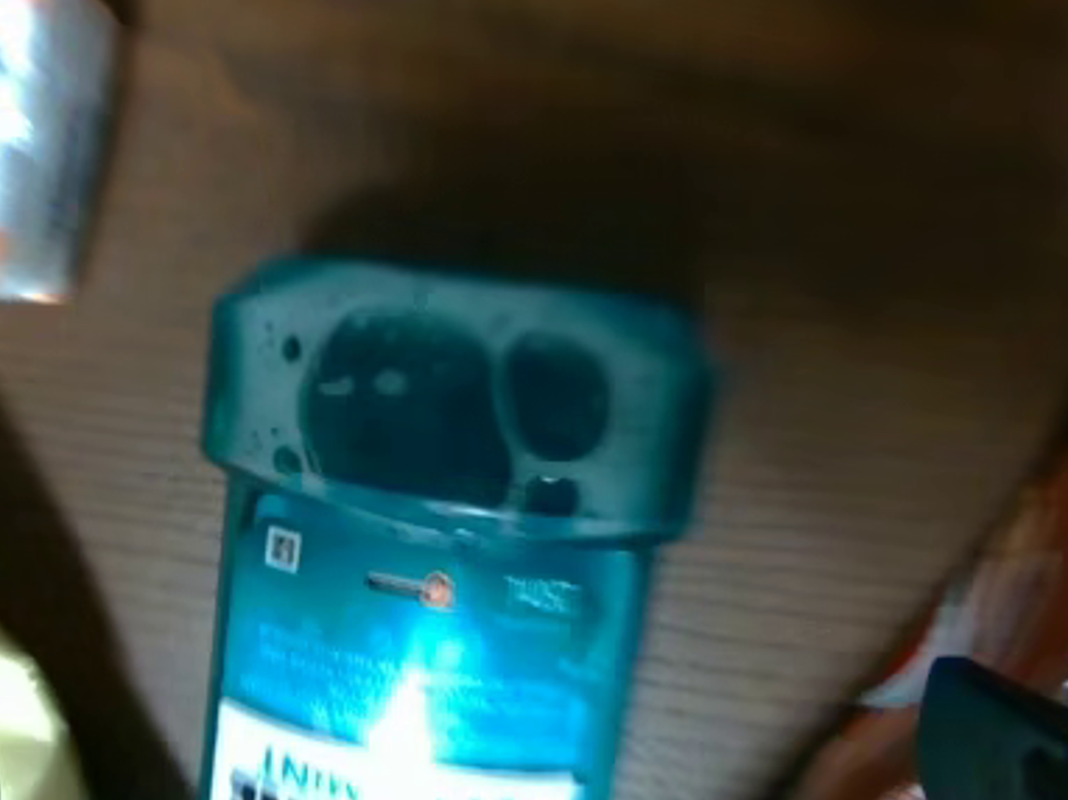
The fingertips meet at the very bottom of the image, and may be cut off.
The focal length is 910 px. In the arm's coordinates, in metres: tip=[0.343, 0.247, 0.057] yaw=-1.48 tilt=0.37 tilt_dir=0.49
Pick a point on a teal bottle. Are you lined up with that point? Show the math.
Teal bottle: at (457, 415)
Where the gripper would land: (464, 662)
Error right in the image ≈ -0.002 m
Error up in the image ≈ 0.034 m
Image right, in the arm's axes = (cos(yaw), sin(yaw)) = (cos(-1.48), sin(-1.48)) = (0.091, -0.996)
Image up, in the arm's axes = (-sin(yaw), cos(yaw)) = (0.996, 0.091)
Move = error right * image right + error up * image up = -0.002 * (0.091, -0.996) + 0.034 * (0.996, 0.091) = (0.034, 0.005) m
New position = tip + move = (0.343, 0.247) + (0.034, 0.005) = (0.377, 0.252) m
Length of the move = sqrt(0.034^2 + 0.005^2) = 0.034 m
Lined up (within 0.02 m)? 0.034 >= 0.02, so no
